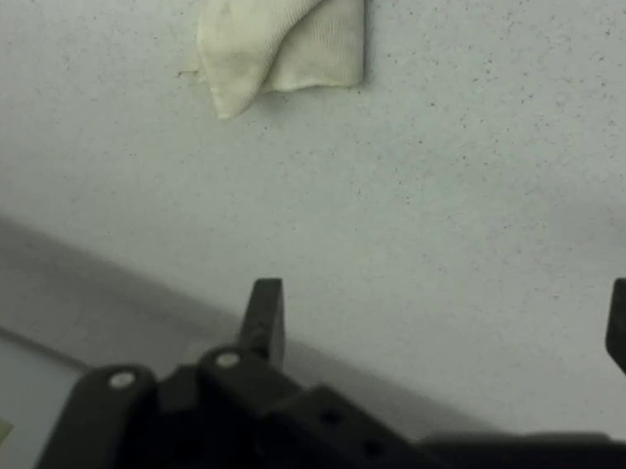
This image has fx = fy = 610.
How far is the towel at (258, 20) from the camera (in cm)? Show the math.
Real size ≈ 12.2 cm
Edge pixels: (198, 20), (363, 20)
Apparent size = 363 − 198 = 165 px
Depth = focal length × real size / apparent size = 610 × 12.2 / 165 = 45.1 cm
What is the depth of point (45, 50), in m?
0.529
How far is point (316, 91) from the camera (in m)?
0.485
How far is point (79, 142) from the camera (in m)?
0.590
